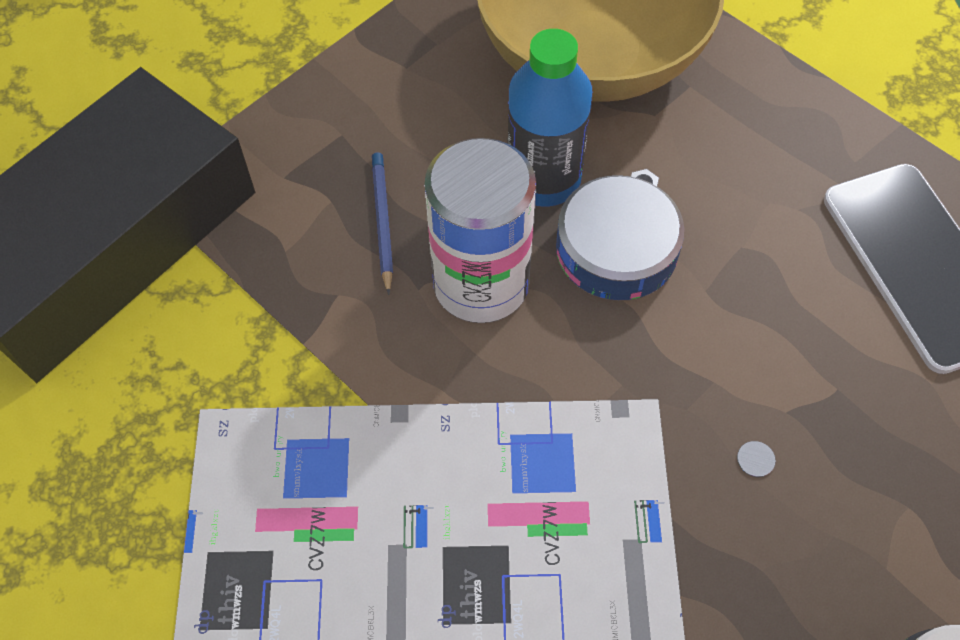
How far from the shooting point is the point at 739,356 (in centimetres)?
71.2

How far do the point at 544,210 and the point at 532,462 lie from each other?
193mm

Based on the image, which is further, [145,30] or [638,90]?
[145,30]

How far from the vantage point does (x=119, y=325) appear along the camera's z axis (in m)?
0.73

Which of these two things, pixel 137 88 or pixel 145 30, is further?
pixel 145 30

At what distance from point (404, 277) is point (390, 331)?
0.04 metres

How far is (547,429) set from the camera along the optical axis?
0.69 metres

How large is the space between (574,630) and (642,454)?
119mm

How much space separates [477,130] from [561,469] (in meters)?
0.28

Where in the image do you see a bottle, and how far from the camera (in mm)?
(551, 114), 686 mm

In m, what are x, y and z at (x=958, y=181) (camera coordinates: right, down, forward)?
(0.347, -0.101, 0.779)

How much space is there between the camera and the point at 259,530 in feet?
2.15

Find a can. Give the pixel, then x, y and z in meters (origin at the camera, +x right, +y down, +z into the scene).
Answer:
(619,237), at (0.093, -0.055, 0.716)

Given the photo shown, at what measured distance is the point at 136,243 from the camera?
2.302ft

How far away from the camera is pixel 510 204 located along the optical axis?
0.62m

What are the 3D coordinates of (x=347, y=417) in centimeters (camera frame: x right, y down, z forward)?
(-8.5, 6.3, 69.2)

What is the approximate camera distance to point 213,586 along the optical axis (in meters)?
0.64

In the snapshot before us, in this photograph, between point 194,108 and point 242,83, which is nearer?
point 194,108

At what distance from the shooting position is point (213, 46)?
2.785 feet
